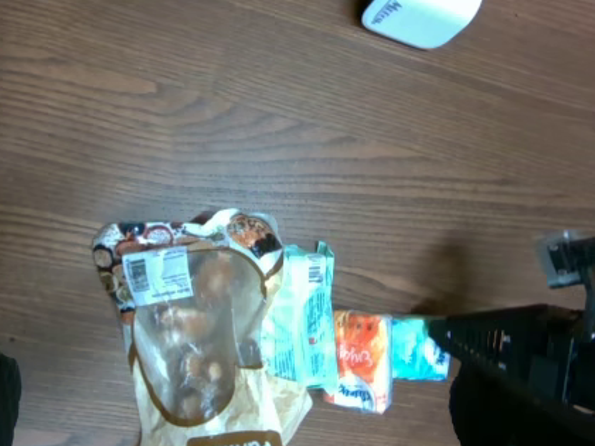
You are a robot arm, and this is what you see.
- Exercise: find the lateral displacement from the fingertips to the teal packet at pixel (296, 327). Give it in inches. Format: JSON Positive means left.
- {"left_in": -2.1}
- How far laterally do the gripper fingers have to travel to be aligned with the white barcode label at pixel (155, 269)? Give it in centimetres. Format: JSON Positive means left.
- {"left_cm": 5.6}
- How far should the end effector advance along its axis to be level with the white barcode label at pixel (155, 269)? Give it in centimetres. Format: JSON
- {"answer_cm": 21.5}
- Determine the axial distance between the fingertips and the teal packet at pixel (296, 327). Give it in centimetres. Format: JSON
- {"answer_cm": 22.5}
